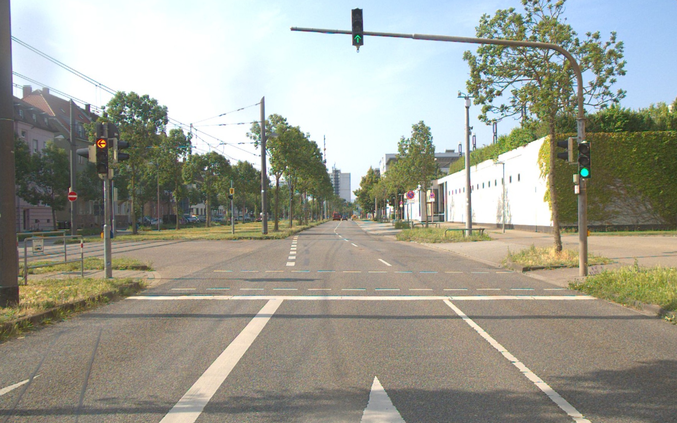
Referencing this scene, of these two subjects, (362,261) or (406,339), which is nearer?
(406,339)

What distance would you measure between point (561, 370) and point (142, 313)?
6482 millimetres

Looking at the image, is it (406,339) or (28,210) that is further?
(28,210)

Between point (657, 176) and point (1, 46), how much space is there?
3749 cm

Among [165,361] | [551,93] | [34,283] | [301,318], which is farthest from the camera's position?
[551,93]

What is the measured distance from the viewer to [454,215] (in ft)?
239

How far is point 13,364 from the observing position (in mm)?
6535

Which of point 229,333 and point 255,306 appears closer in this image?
point 229,333

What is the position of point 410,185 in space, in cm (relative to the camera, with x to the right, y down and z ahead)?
(595, -205, 5171)

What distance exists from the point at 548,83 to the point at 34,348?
14.3 m

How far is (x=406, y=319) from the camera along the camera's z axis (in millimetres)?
9313

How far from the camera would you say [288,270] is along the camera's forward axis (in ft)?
57.6

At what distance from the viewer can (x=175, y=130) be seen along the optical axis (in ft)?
204

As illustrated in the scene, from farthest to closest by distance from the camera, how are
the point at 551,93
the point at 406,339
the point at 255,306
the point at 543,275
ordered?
the point at 551,93 → the point at 543,275 → the point at 255,306 → the point at 406,339

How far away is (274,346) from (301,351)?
0.43 m

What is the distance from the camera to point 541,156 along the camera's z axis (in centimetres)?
3988

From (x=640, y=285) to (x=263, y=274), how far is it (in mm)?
9058

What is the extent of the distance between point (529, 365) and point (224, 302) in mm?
6039

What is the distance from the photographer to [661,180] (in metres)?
37.8

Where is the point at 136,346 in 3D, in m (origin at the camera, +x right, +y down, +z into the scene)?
(-2.38, 1.51, 7.39)

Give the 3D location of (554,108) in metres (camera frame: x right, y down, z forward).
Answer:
(5.90, -2.70, 16.89)

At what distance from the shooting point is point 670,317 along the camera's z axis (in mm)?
9003

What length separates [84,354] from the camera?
22.9 ft
